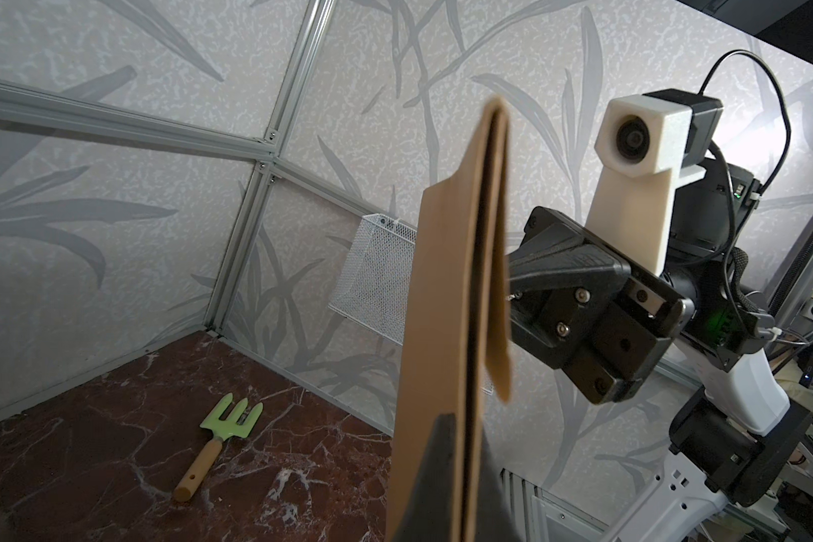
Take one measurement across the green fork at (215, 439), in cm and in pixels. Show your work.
Physical span ≈ 16.9 cm
Endpoints: (174, 490), (247, 401)
Span in the image = √((247 - 174)² + (490 - 401)²) = 115 px
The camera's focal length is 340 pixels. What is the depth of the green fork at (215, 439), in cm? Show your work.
Depth = focal length × physical span / span in the image = 340 × 16.9 / 115 = 50.0 cm
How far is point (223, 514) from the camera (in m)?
0.444
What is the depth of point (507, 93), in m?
0.672
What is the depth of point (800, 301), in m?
0.618
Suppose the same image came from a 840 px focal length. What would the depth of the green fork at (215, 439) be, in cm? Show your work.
Depth = focal length × physical span / span in the image = 840 × 16.9 / 115 = 123.4 cm
